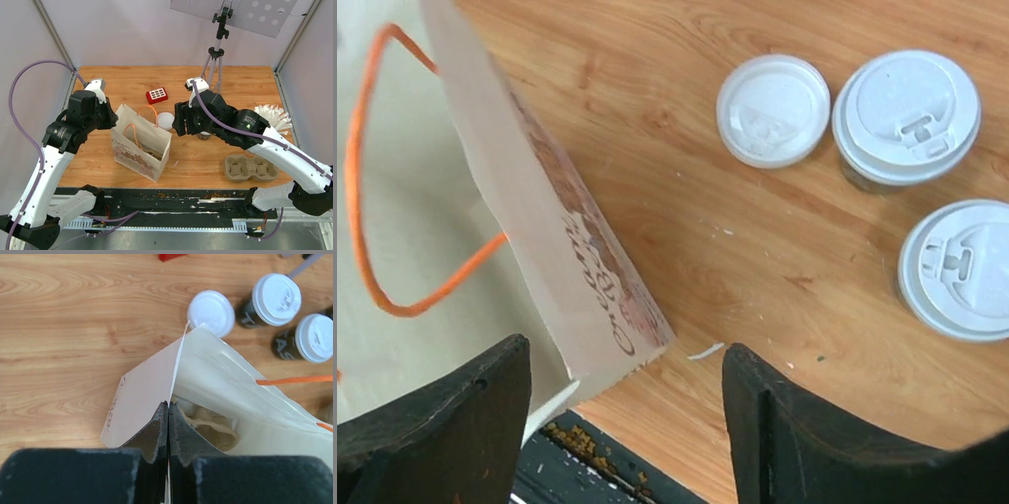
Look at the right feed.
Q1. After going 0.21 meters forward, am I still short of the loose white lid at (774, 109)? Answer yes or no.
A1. Yes

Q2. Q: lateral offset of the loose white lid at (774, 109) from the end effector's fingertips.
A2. Right by 11.3 centimeters

